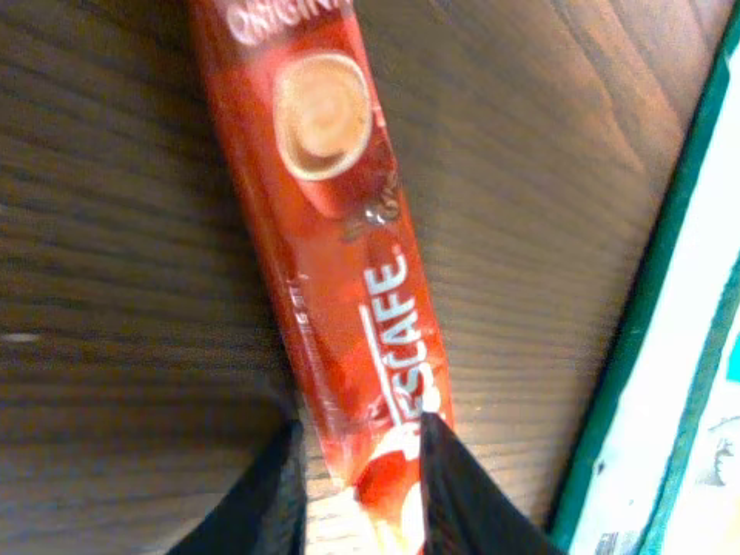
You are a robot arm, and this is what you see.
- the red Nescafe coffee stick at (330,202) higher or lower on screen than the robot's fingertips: higher
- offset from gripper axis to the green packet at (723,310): 148 mm right and 23 mm down
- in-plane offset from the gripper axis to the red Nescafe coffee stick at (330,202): 2 mm left and 50 mm up
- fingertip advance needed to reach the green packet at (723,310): 102 mm
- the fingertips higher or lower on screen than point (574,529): higher
